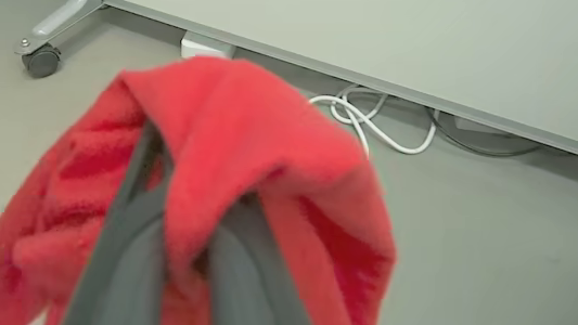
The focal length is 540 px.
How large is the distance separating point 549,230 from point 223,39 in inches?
20.92

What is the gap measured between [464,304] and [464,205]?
14.7cm

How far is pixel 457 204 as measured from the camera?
755 millimetres

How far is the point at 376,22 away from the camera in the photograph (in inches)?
29.10

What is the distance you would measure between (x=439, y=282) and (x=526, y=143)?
291 millimetres

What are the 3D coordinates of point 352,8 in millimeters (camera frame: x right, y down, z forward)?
(87, -212, 736)

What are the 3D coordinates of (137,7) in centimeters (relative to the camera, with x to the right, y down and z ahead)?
(-27.1, -27.8, 90.5)

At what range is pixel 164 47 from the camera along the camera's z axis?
0.928 m

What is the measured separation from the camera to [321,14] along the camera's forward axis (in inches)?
30.02

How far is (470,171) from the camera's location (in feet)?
2.616

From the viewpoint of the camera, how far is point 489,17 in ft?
2.210

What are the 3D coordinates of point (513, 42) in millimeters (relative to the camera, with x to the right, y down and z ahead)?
(268, -147, 684)

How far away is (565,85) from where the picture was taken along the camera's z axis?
0.694 meters

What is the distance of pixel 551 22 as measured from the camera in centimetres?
64.9

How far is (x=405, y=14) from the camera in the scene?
71.4cm
